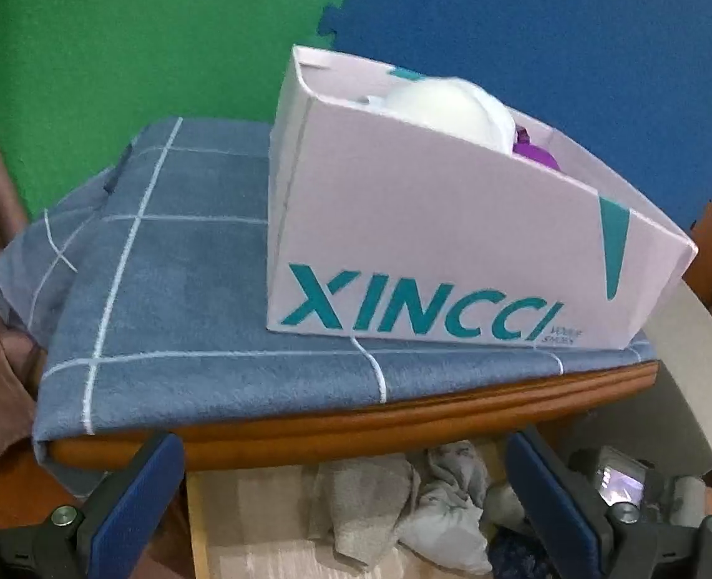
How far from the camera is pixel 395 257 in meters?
0.172

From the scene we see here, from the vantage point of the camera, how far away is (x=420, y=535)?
308 mm

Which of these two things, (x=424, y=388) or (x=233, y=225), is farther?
(x=233, y=225)

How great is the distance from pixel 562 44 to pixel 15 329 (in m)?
0.888

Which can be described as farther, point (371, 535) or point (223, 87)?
point (223, 87)

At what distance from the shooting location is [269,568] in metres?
0.274

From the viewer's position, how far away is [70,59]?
35.2cm

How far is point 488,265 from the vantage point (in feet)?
0.602

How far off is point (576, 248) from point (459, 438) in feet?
0.405

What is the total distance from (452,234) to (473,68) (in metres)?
0.447

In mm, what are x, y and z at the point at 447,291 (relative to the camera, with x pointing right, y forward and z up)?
(47, 192, -1)

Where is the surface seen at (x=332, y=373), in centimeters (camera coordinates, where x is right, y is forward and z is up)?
(-1.0, 16.7, -3.7)

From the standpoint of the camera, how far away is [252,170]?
328mm

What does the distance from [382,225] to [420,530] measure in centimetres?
29.9

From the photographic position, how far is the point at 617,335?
9.96 inches

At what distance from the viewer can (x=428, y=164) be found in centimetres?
14.2

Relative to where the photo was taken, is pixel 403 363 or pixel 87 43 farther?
pixel 87 43

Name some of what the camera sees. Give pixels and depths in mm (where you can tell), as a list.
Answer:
- white XINCCI box [442,258]: 177 mm
- white bra [448,108]: 257 mm
- grey board [704,383]
- blue checked cloth [173,321]: 175 mm
